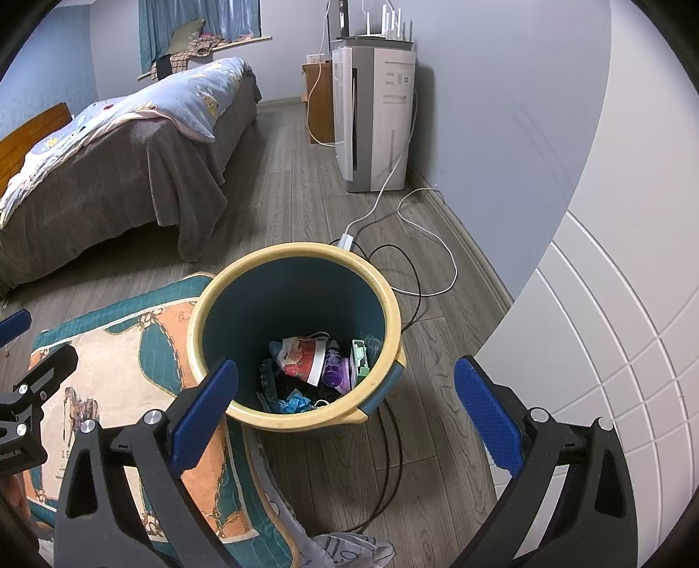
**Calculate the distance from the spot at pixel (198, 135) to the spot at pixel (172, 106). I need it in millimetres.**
roughly 134 mm

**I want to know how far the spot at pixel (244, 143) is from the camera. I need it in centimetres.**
roughly 150.4 cm

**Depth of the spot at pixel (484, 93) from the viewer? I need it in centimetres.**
roughly 46.7 cm

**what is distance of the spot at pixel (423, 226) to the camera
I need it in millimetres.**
roughly 856 mm

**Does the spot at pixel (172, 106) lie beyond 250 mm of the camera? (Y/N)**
Y

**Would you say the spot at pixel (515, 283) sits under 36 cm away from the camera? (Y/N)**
N

